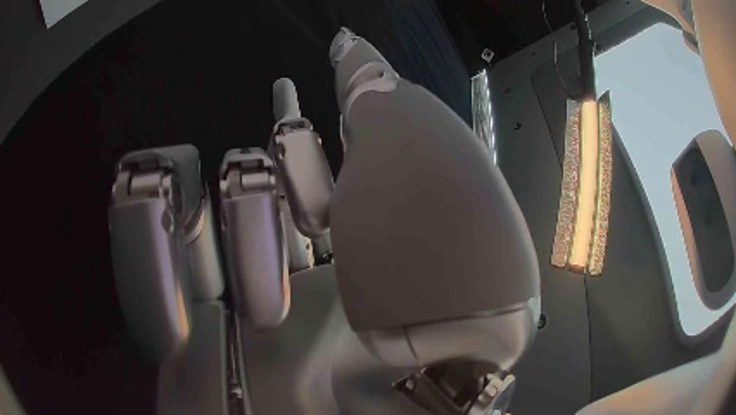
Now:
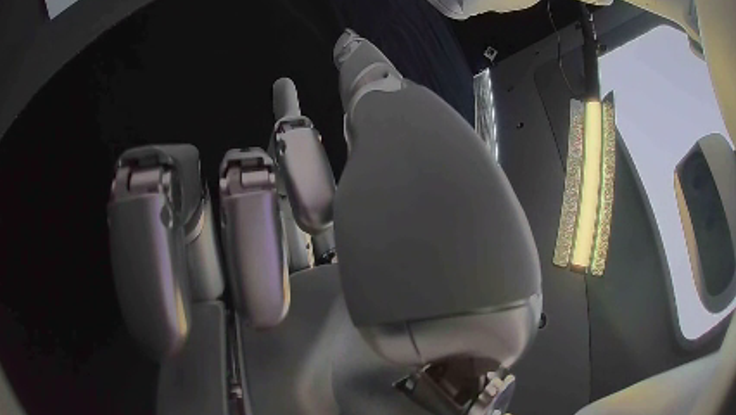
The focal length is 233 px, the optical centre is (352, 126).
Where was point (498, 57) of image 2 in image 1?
[495, 59]
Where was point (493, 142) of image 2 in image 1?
[491, 145]
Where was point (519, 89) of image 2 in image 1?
[516, 90]
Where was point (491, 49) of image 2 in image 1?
[488, 51]
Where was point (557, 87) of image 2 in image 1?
[553, 88]
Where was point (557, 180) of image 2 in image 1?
[554, 181]
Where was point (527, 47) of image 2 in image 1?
[524, 48]
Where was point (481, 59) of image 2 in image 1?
[478, 61]
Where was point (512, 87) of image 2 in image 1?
[509, 88]
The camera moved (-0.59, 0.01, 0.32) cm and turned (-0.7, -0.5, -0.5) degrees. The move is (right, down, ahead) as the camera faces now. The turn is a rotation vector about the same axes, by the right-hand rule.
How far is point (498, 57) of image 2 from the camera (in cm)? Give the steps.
Match in image 1: (495, 59)
Lens distortion: too large to triangulate
Depth by eye ≈ 251.2 cm
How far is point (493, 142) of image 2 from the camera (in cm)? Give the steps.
Match in image 1: (491, 145)
Lens distortion: too large to triangulate
Depth by eye ≈ 196.4 cm
